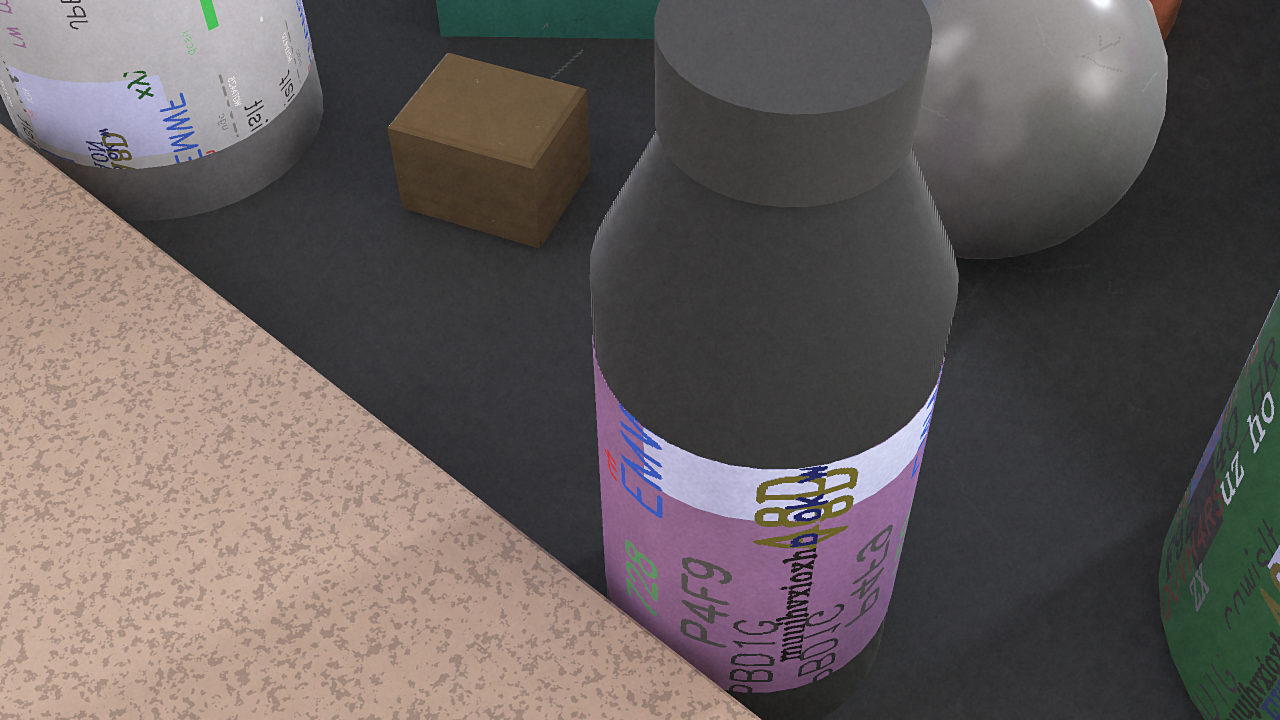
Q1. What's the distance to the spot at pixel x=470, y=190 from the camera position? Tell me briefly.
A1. Roughly 30.3 cm from the viewpoint.

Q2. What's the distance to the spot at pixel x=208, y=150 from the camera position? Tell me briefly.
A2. Roughly 30.7 cm from the viewpoint.

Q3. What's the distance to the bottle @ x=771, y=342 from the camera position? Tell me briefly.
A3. Roughly 16.9 cm from the viewpoint.

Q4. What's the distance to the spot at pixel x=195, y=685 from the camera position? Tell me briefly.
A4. Roughly 21.4 cm from the viewpoint.

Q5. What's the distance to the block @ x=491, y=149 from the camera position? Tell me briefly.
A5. Roughly 29.3 cm from the viewpoint.

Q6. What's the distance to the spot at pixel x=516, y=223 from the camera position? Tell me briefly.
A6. Roughly 30.5 cm from the viewpoint.

